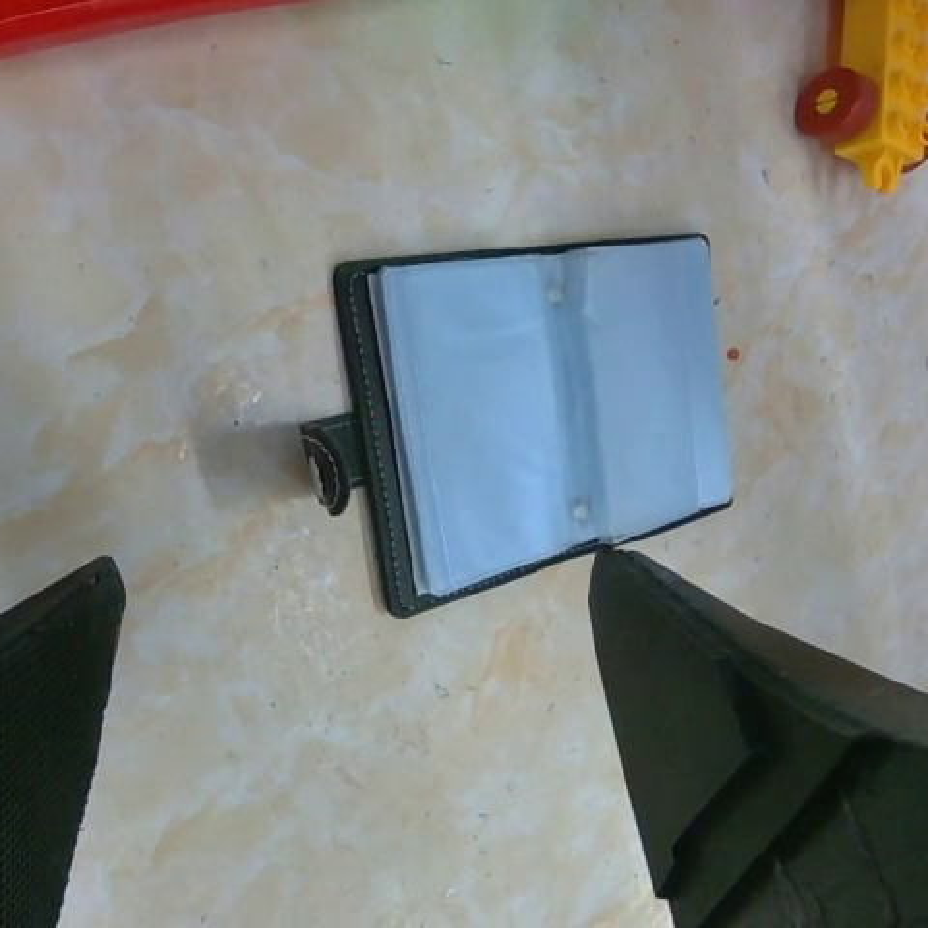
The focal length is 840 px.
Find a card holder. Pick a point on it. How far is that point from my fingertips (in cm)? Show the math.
Where the fingertips would meet: pixel (369, 573), depth ≈ 14.9 cm
Card holder: pixel (544, 414), depth ≈ 26.4 cm
Ahead = object depth − fingertip depth = 26.4 − 14.9 = 11.5 cm
Right of the fingertips ≈ 5.5 cm
Down from the fingertips ≈ -3.5 cm
Total distance = √(ahead² + right² + down²) = √(11.5² + 5.5² + (-3.5)²) = 13.2 cm
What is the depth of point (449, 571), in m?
0.248
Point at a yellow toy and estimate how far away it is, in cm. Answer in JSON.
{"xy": [876, 87], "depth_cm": 32.3}
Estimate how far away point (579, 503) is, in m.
0.273
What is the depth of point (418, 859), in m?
0.258
